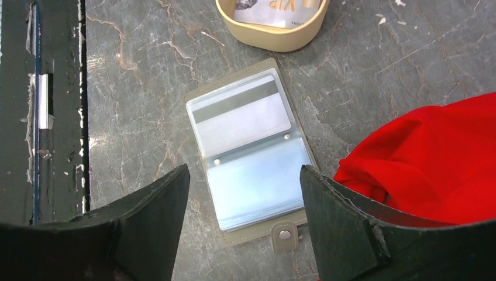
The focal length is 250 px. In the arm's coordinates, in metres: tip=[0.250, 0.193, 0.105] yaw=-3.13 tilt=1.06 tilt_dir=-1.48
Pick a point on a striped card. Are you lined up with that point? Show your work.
Striped card: at (240, 114)
Spot straight below the gripper: (258, 175)
Gap right in the picture ≈ -0.016 m
Gap up in the picture ≈ 0.057 m
Picture right, in the arm's axes = (cos(yaw), sin(yaw)) = (cos(-3.13), sin(-3.13)) = (-1.000, -0.012)
Picture up, in the arm's axes = (-sin(yaw), cos(yaw)) = (0.012, -1.000)
Move = gap right × picture right + gap up × picture up = -0.016 × (-1.000, -0.012) + 0.057 × (0.012, -1.000) = (0.017, -0.057) m
Goal = tip + move = (0.250, 0.193) + (0.017, -0.057) = (0.267, 0.136) m
Length of the move = √(0.017² + (-0.057)²) = 0.059 m
Lined up (within 0.02 m)? 0.059 ≥ 0.02, so no
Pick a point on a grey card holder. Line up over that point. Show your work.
Grey card holder: at (248, 146)
Spot straight below the gripper: (258, 175)
Gap right in the picture ≈ -0.009 m
Gap up in the picture ≈ 0.027 m
Picture right, in the arm's axes = (cos(yaw), sin(yaw)) = (cos(-3.13), sin(-3.13)) = (-1.000, -0.012)
Picture up, in the arm's axes = (-sin(yaw), cos(yaw)) = (0.012, -1.000)
Move = gap right × picture right + gap up × picture up = -0.009 × (-1.000, -0.012) + 0.027 × (0.012, -1.000) = (0.009, -0.027) m
Goal = tip + move = (0.250, 0.193) + (0.009, -0.027) = (0.259, 0.166) m
Length of the move = √(0.009² + (-0.027)²) = 0.028 m
Lined up already (within 0.02 m)? 0.028 ≥ 0.02, so no
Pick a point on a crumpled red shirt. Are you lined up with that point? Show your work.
Crumpled red shirt: at (433, 158)
Spot straight below the gripper: (258, 175)
Gap right in the picture ≈ 0.127 m
Gap up in the picture ≈ 0.009 m
Picture right, in the arm's axes = (cos(yaw), sin(yaw)) = (cos(-3.13), sin(-3.13)) = (-1.000, -0.012)
Picture up, in the arm's axes = (-sin(yaw), cos(yaw)) = (0.012, -1.000)
Move = gap right × picture right + gap up × picture up = 0.127 × (-1.000, -0.012) + 0.009 × (0.012, -1.000) = (-0.127, -0.011) m
Goal = tip + move = (0.250, 0.193) + (-0.127, -0.011) = (0.123, 0.182) m
Length of the move = √((-0.127)² + (-0.011)²) = 0.127 m
Lined up (within 0.02 m)? 0.127 ≥ 0.02, so no
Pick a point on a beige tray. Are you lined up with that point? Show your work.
Beige tray: at (275, 38)
Spot straight below the gripper: (258, 175)
Gap right in the picture ≈ 0.019 m
Gap up in the picture ≈ 0.120 m
Picture right, in the arm's axes = (cos(yaw), sin(yaw)) = (cos(-3.13), sin(-3.13)) = (-1.000, -0.012)
Picture up, in the arm's axes = (-sin(yaw), cos(yaw)) = (0.012, -1.000)
Move = gap right × picture right + gap up × picture up = 0.019 × (-1.000, -0.012) + 0.120 × (0.012, -1.000) = (-0.018, -0.120) m
Goal = tip + move = (0.250, 0.193) + (-0.018, -0.120) = (0.232, 0.073) m
Length of the move = √((-0.018)² + (-0.120)²) = 0.121 m
Lined up (within 0.02 m)? 0.121 ≥ 0.02, so no
